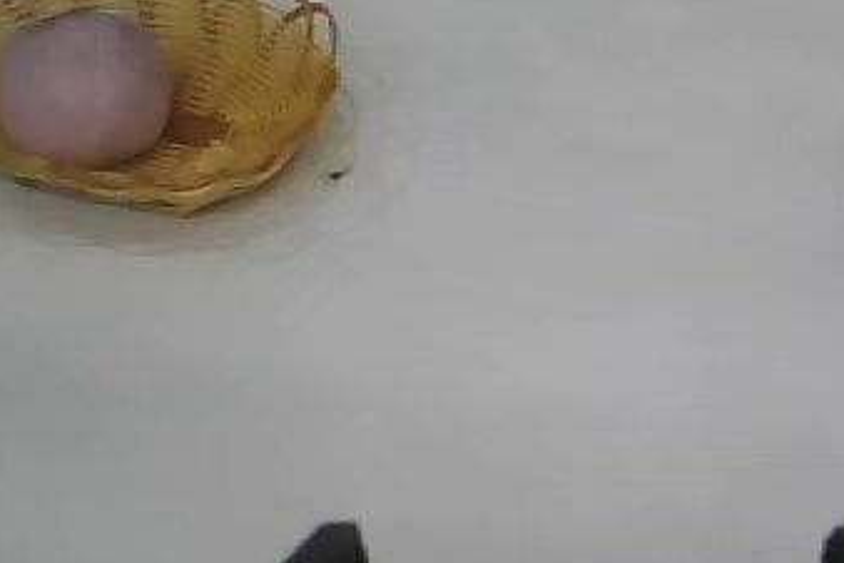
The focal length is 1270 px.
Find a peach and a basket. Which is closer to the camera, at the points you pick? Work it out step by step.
Peach: at (85, 90), depth ≈ 44.3 cm
Basket: at (260, 90), depth ≈ 48.9 cm
Comparison: 44.3 < 48.9
Answer: peach
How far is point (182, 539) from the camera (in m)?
0.373
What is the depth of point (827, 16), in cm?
53.3
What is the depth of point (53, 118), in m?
0.442
